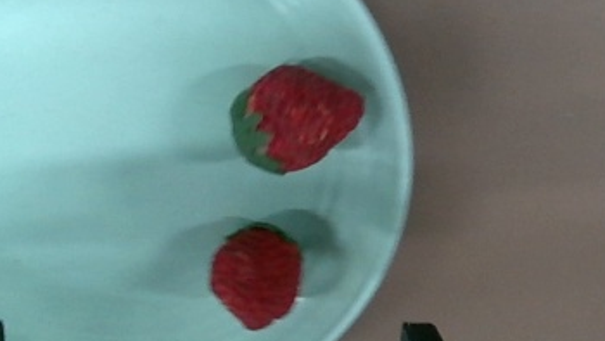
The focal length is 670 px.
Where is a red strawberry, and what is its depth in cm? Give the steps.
Position in the image: (260, 262)
Opposite edges: (226, 306), (292, 240)
Size in pixels = sqrt((292 - 226)^2 + (306 - 240)^2) = 93 px
Real size: about 3.1 cm
Distance from the camera = focal length * real size / size in pixels = 670 * 3.1 / 93 = 22.3 cm
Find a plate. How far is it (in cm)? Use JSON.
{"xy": [6, 59], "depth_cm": 21.5}
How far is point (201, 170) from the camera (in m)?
0.230
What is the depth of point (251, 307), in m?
0.220
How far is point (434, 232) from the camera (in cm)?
24.6
